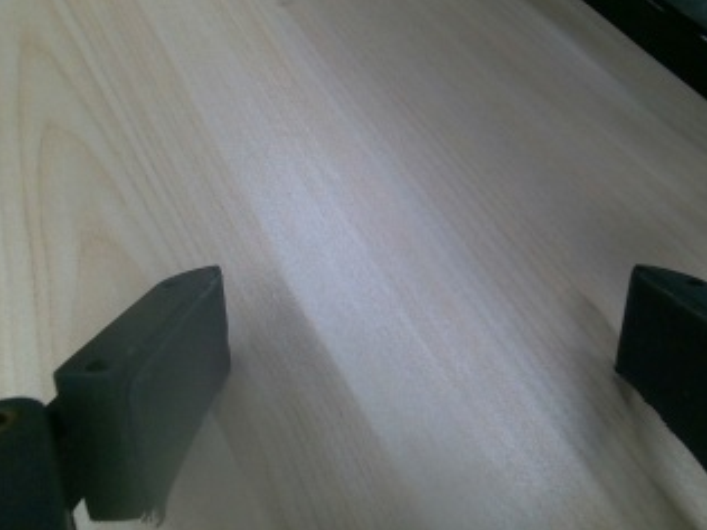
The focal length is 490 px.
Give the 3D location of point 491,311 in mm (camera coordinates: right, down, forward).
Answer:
(30, 10, 104)

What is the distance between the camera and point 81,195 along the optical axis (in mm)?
127

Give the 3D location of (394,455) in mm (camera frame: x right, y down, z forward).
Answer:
(8, 36, 92)

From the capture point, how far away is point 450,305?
10.6cm

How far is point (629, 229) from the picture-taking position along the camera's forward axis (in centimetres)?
11.2

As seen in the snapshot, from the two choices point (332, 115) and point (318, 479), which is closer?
point (318, 479)

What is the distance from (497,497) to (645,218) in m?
0.074

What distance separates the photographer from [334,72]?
14.4cm

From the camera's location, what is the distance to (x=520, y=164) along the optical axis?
4.85 inches

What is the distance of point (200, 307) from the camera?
7.7cm

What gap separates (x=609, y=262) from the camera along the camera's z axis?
10.8 cm

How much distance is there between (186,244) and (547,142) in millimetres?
96

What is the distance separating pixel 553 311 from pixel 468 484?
0.040 meters

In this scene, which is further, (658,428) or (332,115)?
(332,115)

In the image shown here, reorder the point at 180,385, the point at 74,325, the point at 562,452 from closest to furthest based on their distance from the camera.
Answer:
the point at 180,385, the point at 562,452, the point at 74,325

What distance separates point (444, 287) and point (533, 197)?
0.034 metres

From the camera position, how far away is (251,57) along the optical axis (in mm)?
149

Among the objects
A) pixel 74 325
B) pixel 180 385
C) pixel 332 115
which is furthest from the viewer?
pixel 332 115

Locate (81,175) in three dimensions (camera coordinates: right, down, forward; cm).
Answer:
(-7.1, -2.3, 13.0)

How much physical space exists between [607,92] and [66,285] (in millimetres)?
149

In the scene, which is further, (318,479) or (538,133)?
(538,133)

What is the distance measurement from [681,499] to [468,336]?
0.156 feet

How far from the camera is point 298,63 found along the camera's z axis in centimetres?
14.7
